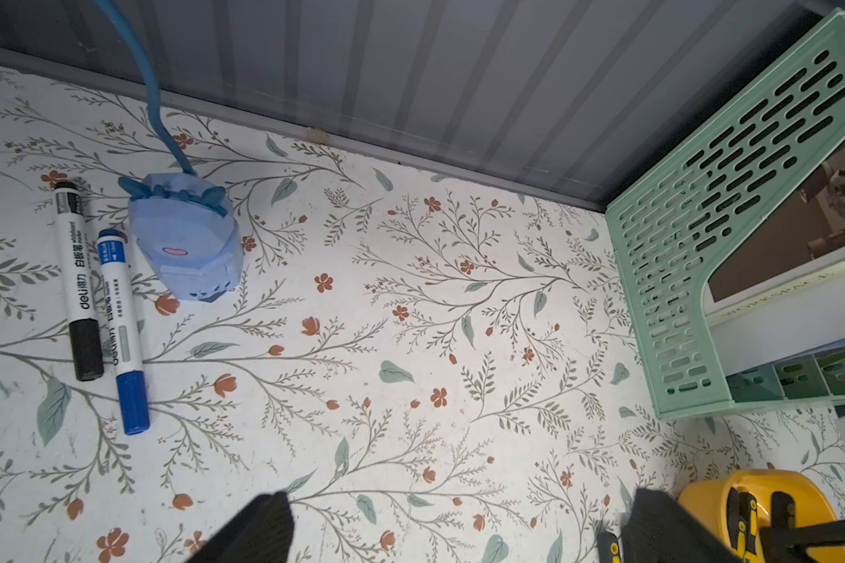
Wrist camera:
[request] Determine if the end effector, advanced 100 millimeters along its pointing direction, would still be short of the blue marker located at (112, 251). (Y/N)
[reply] Y
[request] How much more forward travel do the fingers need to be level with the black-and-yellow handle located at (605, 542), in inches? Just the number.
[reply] 6.3
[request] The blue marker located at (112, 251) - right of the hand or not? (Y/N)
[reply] N
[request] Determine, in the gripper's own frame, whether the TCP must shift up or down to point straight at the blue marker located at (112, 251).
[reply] down
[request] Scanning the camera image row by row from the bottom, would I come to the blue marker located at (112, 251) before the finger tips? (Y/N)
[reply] N
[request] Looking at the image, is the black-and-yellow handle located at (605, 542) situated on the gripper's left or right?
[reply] right
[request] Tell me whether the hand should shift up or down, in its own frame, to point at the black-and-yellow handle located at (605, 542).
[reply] down
